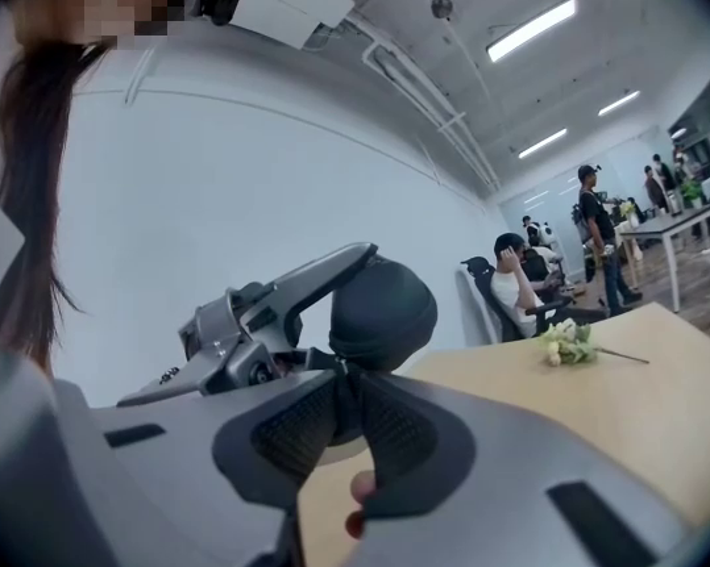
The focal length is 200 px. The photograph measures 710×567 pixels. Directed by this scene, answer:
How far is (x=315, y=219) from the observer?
2.551 feet

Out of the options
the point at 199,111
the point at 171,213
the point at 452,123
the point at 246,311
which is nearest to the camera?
the point at 246,311

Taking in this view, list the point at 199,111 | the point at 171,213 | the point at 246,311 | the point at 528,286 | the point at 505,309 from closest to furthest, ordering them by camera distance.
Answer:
the point at 246,311 → the point at 171,213 → the point at 199,111 → the point at 528,286 → the point at 505,309

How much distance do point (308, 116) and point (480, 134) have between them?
13.733 feet

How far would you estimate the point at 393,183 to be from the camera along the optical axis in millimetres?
1311

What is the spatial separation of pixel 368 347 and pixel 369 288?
36mm

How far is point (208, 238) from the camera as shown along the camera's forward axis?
1.633 ft

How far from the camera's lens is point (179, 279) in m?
0.423

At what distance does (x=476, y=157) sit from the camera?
103.37 inches

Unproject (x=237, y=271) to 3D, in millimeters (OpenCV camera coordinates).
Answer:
(-346, -32, 535)

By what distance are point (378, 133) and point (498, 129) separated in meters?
3.681

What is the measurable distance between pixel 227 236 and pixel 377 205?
81.6cm

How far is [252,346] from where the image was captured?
0.094m

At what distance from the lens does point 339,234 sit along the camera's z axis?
836mm

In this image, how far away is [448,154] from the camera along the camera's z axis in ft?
9.574

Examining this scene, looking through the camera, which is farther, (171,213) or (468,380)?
(468,380)

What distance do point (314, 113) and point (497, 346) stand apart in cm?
157.8

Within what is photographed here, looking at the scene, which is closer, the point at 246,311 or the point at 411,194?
the point at 246,311

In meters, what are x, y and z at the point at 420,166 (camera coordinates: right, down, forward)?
(0.694, -1.215, 1.826)

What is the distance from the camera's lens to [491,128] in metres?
2.914

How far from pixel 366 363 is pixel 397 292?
0.044m

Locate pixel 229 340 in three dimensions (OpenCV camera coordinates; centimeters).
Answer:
(-7.0, 3.3, 9.9)

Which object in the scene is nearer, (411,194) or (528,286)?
(528,286)
